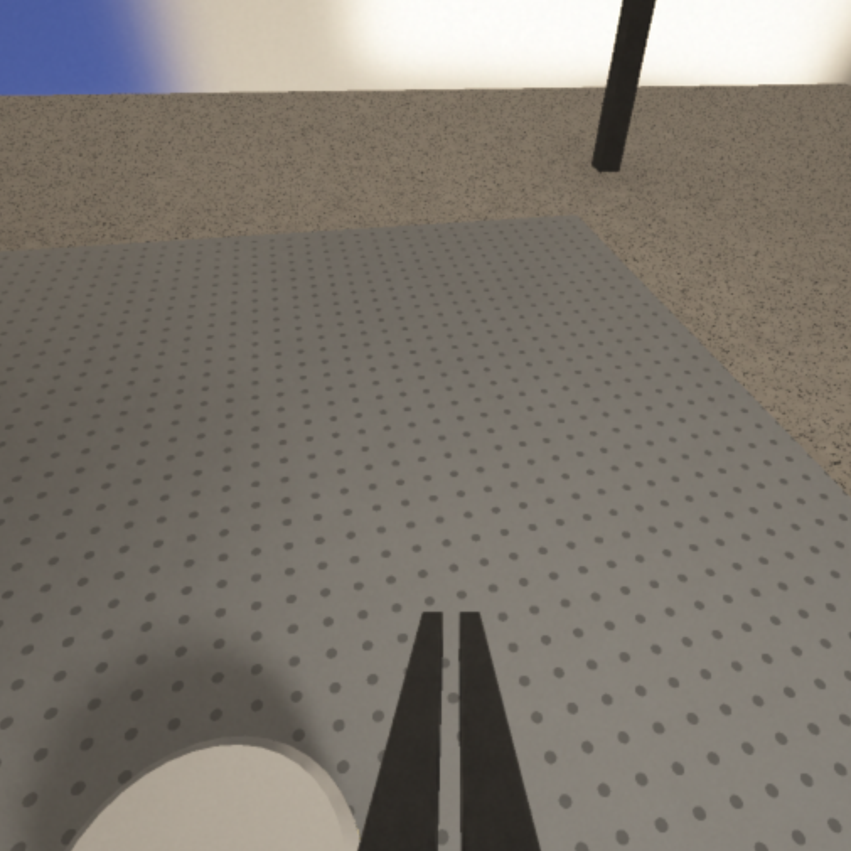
### State the lateral offset of the can at (209, 848) with respect to the gripper tips. Use metres.
left: 0.067 metres

### How far is the point at (604, 705) from the fingertips, broken down into sideways, up-down and forward-back (metres)?
right: 0.059 metres, down: 0.100 metres, forward: 0.078 metres

### Would you say the end effector should go up or down, in its camera view, to point directly at the can at (209, 848)?
down

### What's the along-axis gap between the gripper tips and the can at (209, 848) (metres)?
0.013 metres

### For alignment with the point at (428, 390), what lateral step should the arm take (metres)?
left: 0.015 metres

### how far do I still have to push forward to be even with the point at (428, 390)
Use metres.
0.259 metres

### If we only count the gripper's forward direction, how far is the point at (76, 359) from the fingertips (metres)?
0.276 metres

